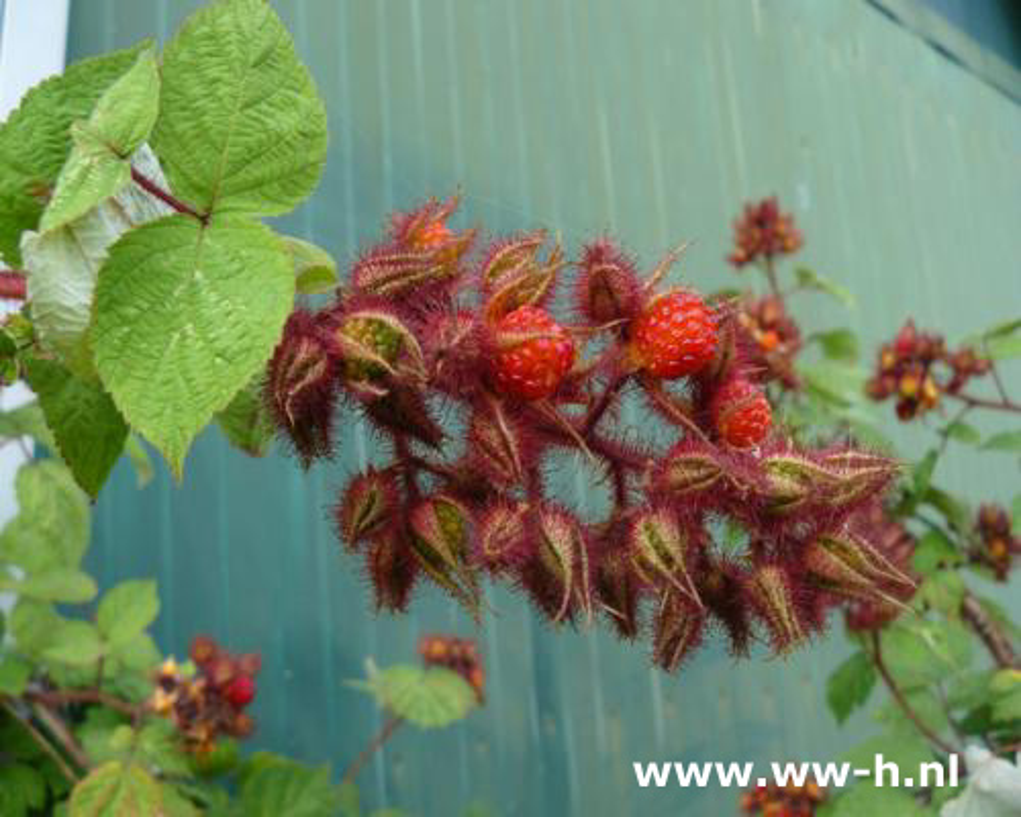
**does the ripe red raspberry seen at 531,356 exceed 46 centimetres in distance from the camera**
No

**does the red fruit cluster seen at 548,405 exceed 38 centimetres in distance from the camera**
No

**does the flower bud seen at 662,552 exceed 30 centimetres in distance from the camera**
No

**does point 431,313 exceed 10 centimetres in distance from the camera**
Yes

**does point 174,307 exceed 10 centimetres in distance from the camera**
Yes

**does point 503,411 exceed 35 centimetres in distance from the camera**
No

